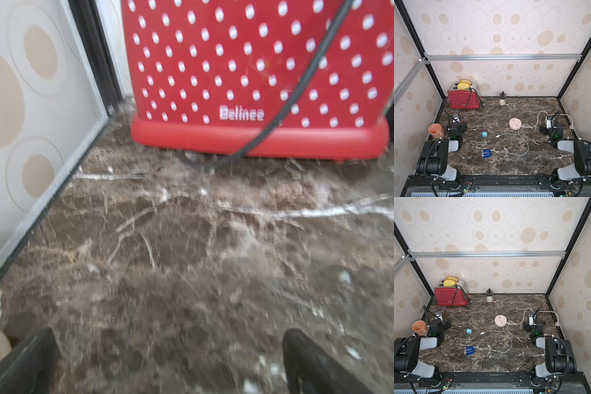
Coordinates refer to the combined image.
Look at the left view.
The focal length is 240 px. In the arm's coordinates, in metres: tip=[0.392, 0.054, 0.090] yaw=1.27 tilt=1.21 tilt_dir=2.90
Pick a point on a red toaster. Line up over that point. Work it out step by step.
Red toaster: at (252, 72)
Going straight down, the gripper lands at: (184, 377)
Error right in the picture: about 0.079 m
Error up in the picture: about 0.200 m
Picture right, in the arm's axes = (cos(yaw), sin(yaw)) = (cos(1.27), sin(1.27)) = (0.296, 0.955)
Picture up, in the arm's axes = (-sin(yaw), cos(yaw)) = (-0.955, 0.296)
Move = error right * picture right + error up * picture up = 0.079 * (0.296, 0.955) + 0.200 * (-0.955, 0.296) = (-0.168, 0.135) m
New position = tip + move = (0.392, 0.054) + (-0.168, 0.135) = (0.224, 0.189) m
Distance to move = sqrt((-0.168)^2 + 0.135^2) = 0.216 m
Lined up to begin with (within 0.02 m)? 0.216 >= 0.02, so no
